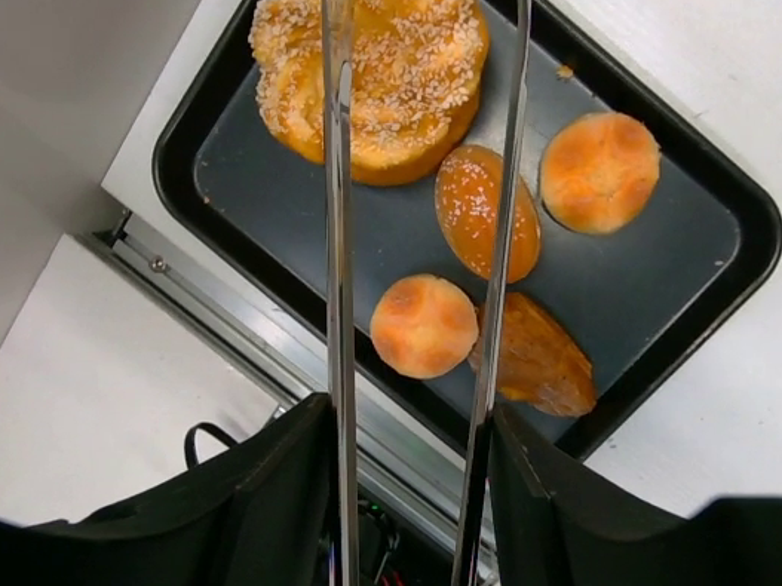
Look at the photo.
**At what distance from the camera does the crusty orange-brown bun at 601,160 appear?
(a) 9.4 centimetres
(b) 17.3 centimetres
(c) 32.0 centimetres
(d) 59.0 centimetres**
(c)

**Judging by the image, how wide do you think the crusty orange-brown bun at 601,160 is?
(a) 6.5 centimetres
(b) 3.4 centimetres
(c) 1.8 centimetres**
(a)

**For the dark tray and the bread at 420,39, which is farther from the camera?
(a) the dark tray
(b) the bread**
(a)

